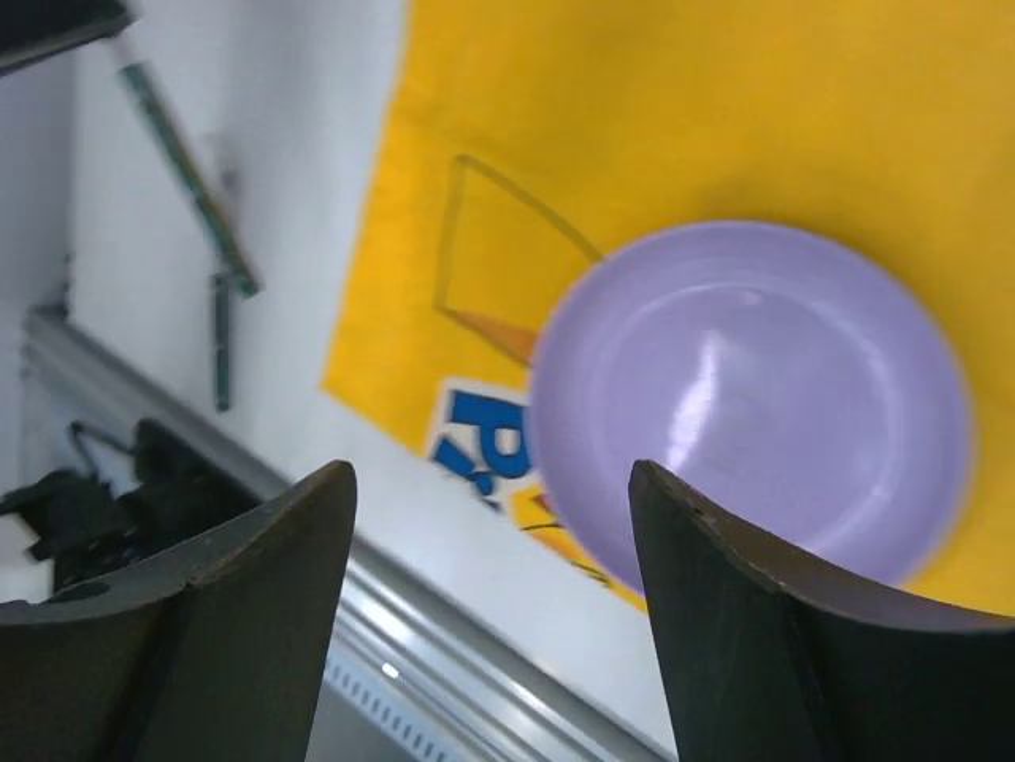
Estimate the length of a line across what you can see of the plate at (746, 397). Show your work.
True span ≈ 19.7 cm
Opposite edges: (528, 411), (969, 397)
Apparent span = √((969 − 528)² + (411 − 397)²) = 441 px
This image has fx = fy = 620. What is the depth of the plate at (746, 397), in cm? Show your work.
Distance = focal length × true span ÷ apparent span = 620 × 19.7 ÷ 441 = 27.7 cm
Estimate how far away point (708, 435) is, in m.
0.32
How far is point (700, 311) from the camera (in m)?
0.30
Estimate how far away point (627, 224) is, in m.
0.32
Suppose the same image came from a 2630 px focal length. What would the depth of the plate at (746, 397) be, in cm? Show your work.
Distance = focal length × true span ÷ apparent span = 2630 × 19.7 ÷ 441 = 117.5 cm
